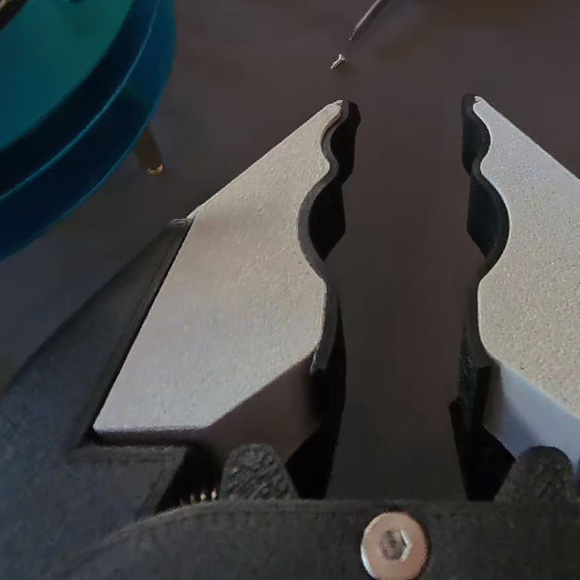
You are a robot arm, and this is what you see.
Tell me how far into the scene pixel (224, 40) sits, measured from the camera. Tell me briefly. Around 18.1 cm.
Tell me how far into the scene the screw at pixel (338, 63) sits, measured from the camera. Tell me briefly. Around 17.9 cm.
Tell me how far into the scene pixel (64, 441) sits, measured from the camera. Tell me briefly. Around 7.5 cm.
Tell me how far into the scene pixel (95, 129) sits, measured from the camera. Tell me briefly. Around 11.3 cm.
